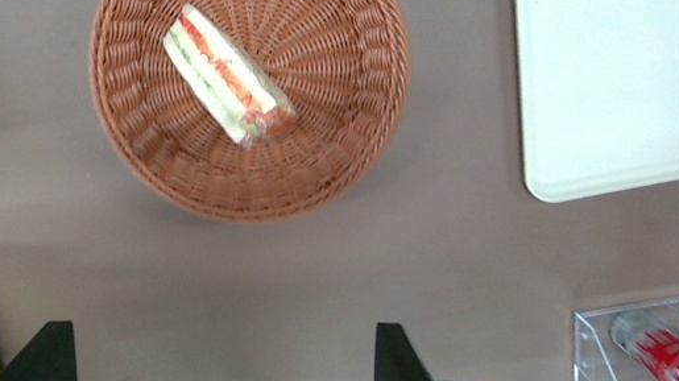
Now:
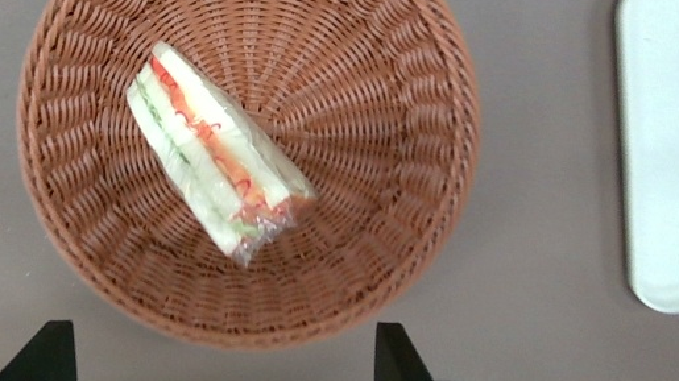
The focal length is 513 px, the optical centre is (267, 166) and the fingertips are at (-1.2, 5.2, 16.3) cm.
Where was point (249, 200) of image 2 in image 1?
[251, 108]
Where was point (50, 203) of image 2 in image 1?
[112, 118]
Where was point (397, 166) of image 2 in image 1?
[356, 94]
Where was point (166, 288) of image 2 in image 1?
[191, 181]
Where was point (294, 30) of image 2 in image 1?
out of view
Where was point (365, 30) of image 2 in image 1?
out of view
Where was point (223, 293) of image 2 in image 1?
[231, 186]
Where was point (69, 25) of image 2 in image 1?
out of view
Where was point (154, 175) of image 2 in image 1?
[182, 101]
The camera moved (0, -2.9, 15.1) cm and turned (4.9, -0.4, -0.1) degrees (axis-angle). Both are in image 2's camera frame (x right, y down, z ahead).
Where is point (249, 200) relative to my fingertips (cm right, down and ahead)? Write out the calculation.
In image 1: (251, 108)
Lens distortion: small
Corrected for the turn = (251, 108) rotated by (-4.9, 0.4, 0.1) degrees = (255, 152)
Disparity in y = 152 - 200 = -48 px
Pixels from centre = 152 - 166 = -14 px
Depth = (focal length * move down - pixels from centre * move ahead) / disparity = (513 * (-2.9) - (-14) * 15.1) / (-48) = (-1487.7 - (-211.4)) / (-48) = -1276.3 / (-48) = 26.6 cm
Right of the camera = (x - centre x) * depth / focal length = (249 - 267) * 26.6 / 513 = -0.9 cm
Down from the camera = (y - centre y) * depth / focal length = (200 - 166) * 26.6 / 513 = 1.8 cm
From the fingertips = (right, down, depth) - fingertips = (-0.9, 1.8, 26.6) - (-1.2, 5.2, 16.3) = (0.3, -3.4, 10.3) cm
Is that point where the fingertips would close? no
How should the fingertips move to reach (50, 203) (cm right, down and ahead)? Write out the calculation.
In image 1: (112, 118)
Lens distortion: small
Corrected for the turn = (112, 118) rotated by (-4.9, 0.4, 0.1) degrees = (117, 162)
Disparity in x = 117 - 50 = 67 px
Pixels from centre = 117 - 267 = -150 px
Depth = (focal length * move right - pixels from centre * move ahead) / disparity = (513 * 0 - (-150) * 15.1) / 67 = (0 - (-2265)) / 67 = 2265 / 67 = 33.8 cm
Right of the camera = (x - centre x) * depth / focal length = (50 - 267) * 33.8 / 513 = -14.3 cm
Down from the camera = (y - centre y) * depth / focal length = (203 - 166) * 33.8 / 513 = 2.4 cm
From the fingertips = (right, down, depth) - fingertips = (-14.3, 2.4, 33.8) - (-1.2, 5.2, 16.3) = (-13.1, -2.8, 17.5) cm
Is that point where the fingertips would close? no
